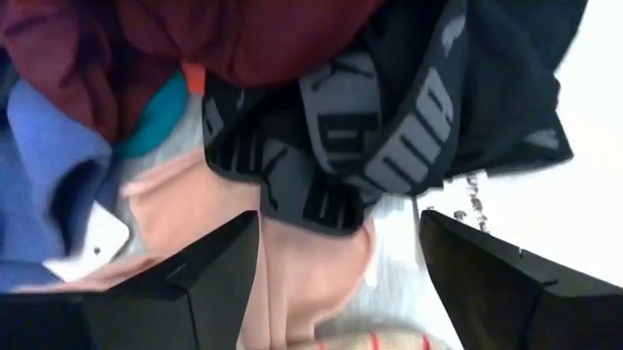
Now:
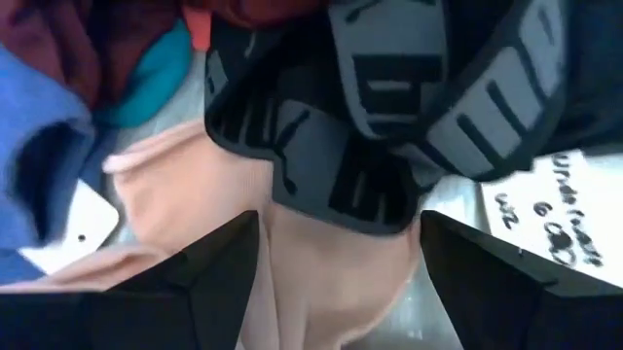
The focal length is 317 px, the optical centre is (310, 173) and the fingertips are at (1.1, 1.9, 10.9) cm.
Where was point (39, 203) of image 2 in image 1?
[65, 223]
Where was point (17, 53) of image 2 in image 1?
[61, 109]
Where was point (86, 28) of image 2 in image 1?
[110, 85]
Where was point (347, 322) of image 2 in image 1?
[318, 306]
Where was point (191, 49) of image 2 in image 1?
[187, 92]
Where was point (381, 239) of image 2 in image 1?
[341, 241]
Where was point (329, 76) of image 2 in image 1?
[301, 124]
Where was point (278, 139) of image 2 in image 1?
[265, 168]
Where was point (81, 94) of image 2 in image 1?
[105, 136]
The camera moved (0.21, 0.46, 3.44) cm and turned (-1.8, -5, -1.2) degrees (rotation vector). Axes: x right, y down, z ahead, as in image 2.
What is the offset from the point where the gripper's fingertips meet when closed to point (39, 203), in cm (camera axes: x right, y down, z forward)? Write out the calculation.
Match in image 1: (65, 223)
Lens distortion: small
Corrected for the turn = (65, 223) rotated by (1.8, 5, 1.2) degrees = (107, 206)
Shift in x = 107 - 39 = 68 px
Pixels from centre = 107 - 310 = -203 px
Depth = (focal length * move right - pixels from centre * move ahead) / shift = (317 * 0.21 - (-203) * 3.44) / 68 = (66.57 - (-698.32)) / 68 = 764.89 / 68 = 11.2 cm
Right of the camera = (x - centre x) * depth / focal length = (39 - 310) * 11.2 / 317 = -9.6 cm
Down from the camera = (y - centre y) * depth / focal length = (203 - 173) * 11.2 / 317 = 1.1 cm
Offset = (right, down, depth) - fingertips = (-9.6, 1.1, 11.2) - (1.1, 1.9, 10.9) = (-10.7, -0.8, 0.3) cm
Between the fingers? no
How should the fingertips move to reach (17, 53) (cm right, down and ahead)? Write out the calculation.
Match in image 1: (61, 109)
Lens distortion: small
Corrected for the turn = (61, 109) rotated by (1.8, 5, 1.2) degrees = (103, 98)
Shift in x = 103 - 17 = 86 px
Pixels from centre = 103 - 310 = -207 px
Depth = (focal length * move right - pixels from centre * move ahead) / shift = (317 * 0.21 - (-207) * 3.44) / 86 = (66.57 - (-712.08)) / 86 = 778.65 / 86 = 9.1 cm
Right of the camera = (x - centre x) * depth / focal length = (17 - 310) * 9.1 / 317 = -8.4 cm
Down from the camera = (y - centre y) * depth / focal length = (53 - 173) * 9.1 / 317 = -3.4 cm
Offset = (right, down, depth) - fingertips = (-8.4, -3.4, 9.1) - (1.1, 1.9, 10.9) = (-9.5, -5.3, -1.8) cm
Between the fingers? no
